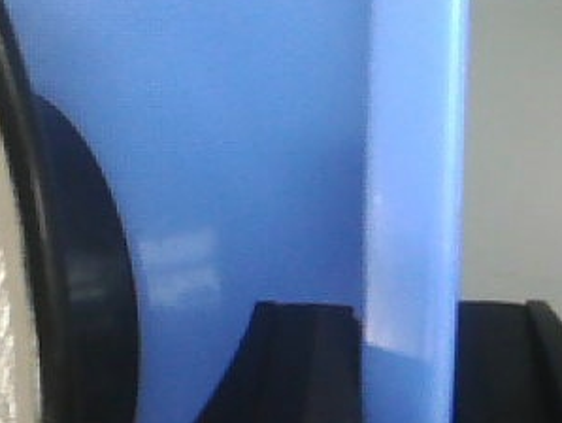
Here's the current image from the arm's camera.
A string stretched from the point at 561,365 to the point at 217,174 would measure 8.7 centimetres.
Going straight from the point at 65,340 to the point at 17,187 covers 1.9 centimetres.
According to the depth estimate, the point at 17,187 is 12.0 centimetres from the camera.
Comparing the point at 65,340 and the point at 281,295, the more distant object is the point at 281,295.
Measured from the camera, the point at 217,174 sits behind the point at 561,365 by 7.5 centimetres.
